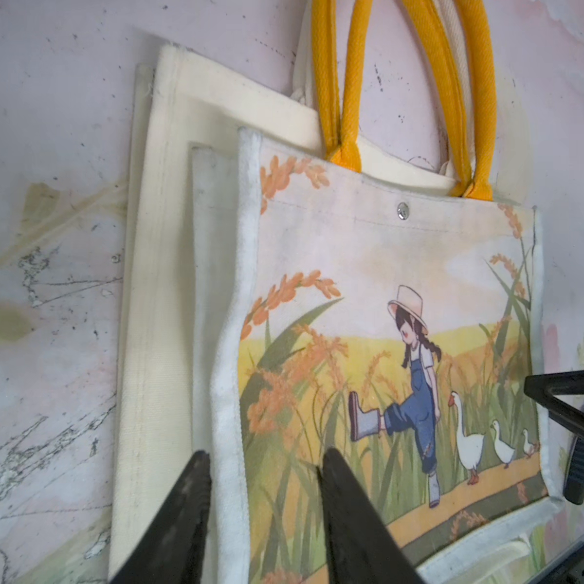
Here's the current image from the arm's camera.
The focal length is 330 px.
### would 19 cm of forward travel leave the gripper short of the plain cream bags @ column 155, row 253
no

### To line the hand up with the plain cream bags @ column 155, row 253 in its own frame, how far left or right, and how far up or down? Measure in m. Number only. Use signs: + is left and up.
(+0.058, +0.024)

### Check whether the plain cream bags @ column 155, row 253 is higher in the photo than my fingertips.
yes

